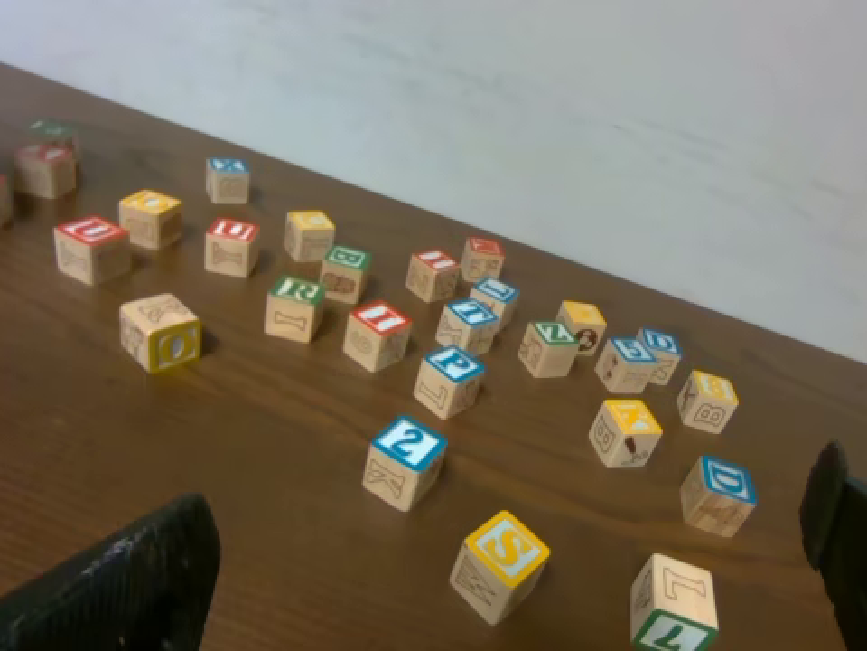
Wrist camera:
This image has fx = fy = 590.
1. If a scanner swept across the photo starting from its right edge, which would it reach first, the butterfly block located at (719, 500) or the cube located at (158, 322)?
the butterfly block
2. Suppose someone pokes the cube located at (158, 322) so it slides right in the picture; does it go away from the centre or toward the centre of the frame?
toward the centre
